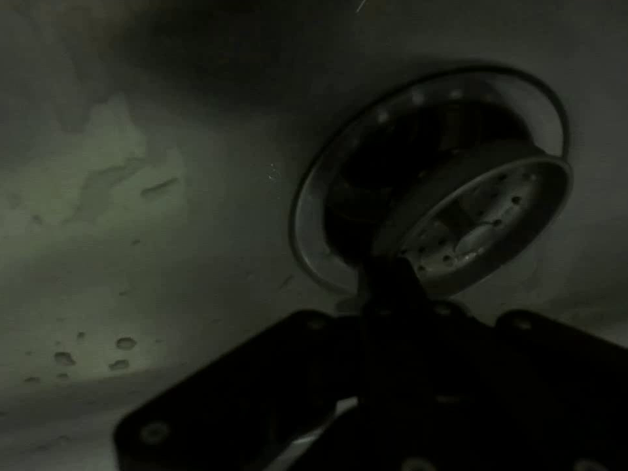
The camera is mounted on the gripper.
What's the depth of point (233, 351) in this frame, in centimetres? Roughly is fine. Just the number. 11
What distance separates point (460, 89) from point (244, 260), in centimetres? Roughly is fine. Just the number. 10
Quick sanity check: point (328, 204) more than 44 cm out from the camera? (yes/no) no
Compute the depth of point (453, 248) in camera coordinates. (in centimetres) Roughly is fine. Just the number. 20
